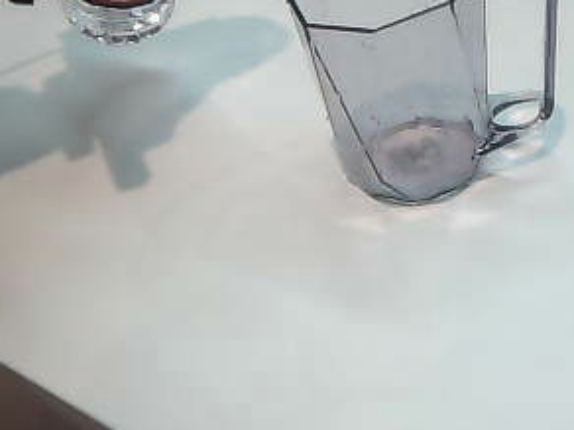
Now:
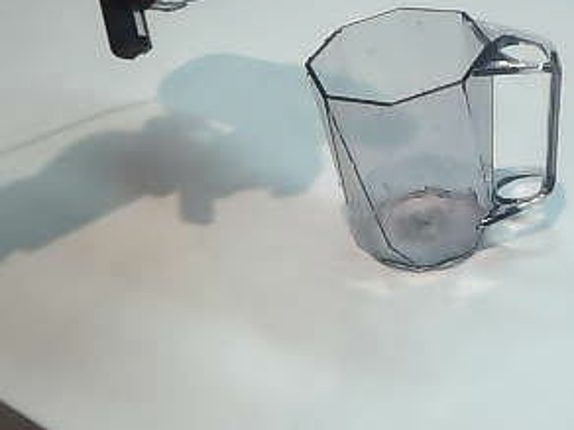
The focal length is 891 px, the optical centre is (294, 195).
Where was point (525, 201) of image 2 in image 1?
[524, 127]
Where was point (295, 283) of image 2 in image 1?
[285, 223]
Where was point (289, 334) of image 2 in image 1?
[280, 277]
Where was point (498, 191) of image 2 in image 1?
[494, 118]
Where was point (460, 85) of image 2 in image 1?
[449, 6]
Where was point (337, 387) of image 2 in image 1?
[329, 330]
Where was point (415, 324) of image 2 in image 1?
[410, 262]
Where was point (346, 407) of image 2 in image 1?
[340, 350]
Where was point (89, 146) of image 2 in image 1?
[69, 88]
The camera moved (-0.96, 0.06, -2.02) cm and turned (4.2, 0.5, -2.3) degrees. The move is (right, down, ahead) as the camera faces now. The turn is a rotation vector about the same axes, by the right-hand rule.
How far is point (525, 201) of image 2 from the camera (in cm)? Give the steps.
Match in image 1: (524, 127)
Lens distortion: small
Corrected for the turn = (524, 127) rotated by (-4.2, -0.5, 2.3) degrees = (516, 202)
Disparity in x = 516 − 525 = -9 px, too small to triangulate
Depth ≈ 42.9 cm
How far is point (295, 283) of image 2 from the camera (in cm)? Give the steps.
Match in image 1: (285, 223)
Lens distortion: small
Corrected for the turn = (285, 223) rotated by (-4.2, -0.5, 2.3) degrees = (275, 288)
Disparity in x = 275 − 295 = -20 px
Pixels from centre = 275 − 294 = -19 px
Depth = (focal length × move right − pixels from centre × move ahead) / disparity = (891 × (-0.96) − (-19) × (-2.02)) / (-20) = (-855.36 − 38.38) / (-20) = -893.74 / (-20) = 44.7 cm
